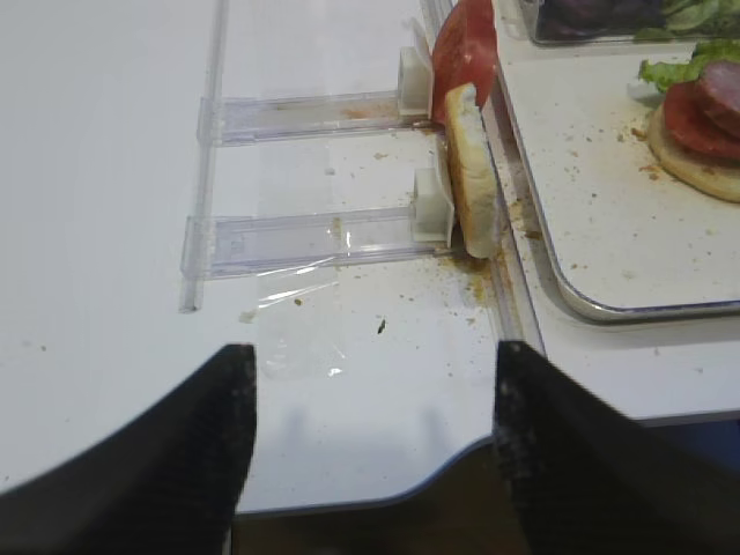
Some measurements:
**The distance from the gripper fingertips to the pale bun at 471,168 is what? [cm] Format: JSON**
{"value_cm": 19.4}

**Is the fingertip distance to the tomato slice at 464,54 shorter than 60 cm? Format: JSON**
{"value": true}

